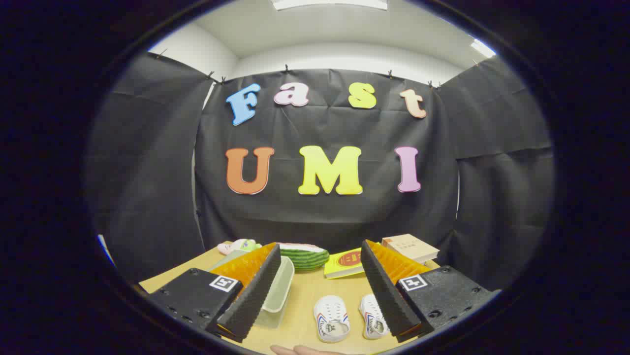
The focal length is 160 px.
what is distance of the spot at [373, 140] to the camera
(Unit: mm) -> 893 millimeters
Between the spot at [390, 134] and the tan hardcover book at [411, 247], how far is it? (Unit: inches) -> 29.2 inches
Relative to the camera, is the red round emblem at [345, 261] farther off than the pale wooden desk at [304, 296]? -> Yep
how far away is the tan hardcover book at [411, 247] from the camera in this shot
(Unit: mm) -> 544 millimeters
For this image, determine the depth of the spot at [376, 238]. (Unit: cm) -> 84.3 centimeters
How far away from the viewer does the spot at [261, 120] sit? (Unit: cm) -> 95.4 centimeters
